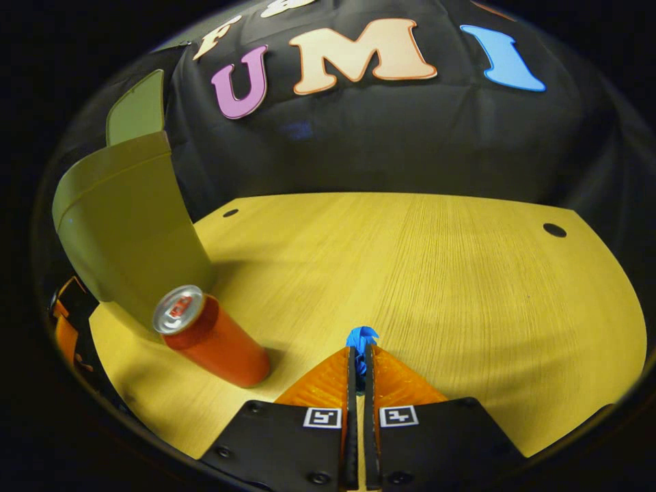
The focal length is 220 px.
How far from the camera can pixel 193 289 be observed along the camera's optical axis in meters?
0.140

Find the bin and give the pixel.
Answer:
(121, 225)

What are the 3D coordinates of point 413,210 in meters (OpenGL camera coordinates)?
(0.182, 0.088, -0.443)

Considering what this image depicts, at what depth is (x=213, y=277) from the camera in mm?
336

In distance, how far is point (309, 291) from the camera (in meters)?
0.283

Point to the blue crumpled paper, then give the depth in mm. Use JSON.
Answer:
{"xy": [361, 337], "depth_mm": 141}

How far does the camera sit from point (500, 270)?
9.02 inches

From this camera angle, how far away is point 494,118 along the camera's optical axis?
30.8 centimetres

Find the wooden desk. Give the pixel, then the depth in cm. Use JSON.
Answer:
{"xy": [436, 273], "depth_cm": 25.8}

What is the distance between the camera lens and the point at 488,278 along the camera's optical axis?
0.224 meters

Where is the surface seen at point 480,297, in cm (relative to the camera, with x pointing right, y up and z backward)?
(17.5, -6.9, -20.2)

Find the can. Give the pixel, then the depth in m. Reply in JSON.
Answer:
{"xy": [214, 336], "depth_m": 0.128}

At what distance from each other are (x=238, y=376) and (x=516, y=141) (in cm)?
69.3

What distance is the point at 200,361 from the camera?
12.1 cm

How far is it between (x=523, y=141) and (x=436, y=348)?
55.9 cm

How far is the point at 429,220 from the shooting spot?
0.391 metres

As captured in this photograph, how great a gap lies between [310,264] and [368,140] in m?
0.399

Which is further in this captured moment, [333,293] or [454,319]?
[333,293]

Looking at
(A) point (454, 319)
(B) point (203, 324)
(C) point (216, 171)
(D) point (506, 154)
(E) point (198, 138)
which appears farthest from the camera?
(C) point (216, 171)

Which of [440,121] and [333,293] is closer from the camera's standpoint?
[333,293]

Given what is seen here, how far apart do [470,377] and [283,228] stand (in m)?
0.453
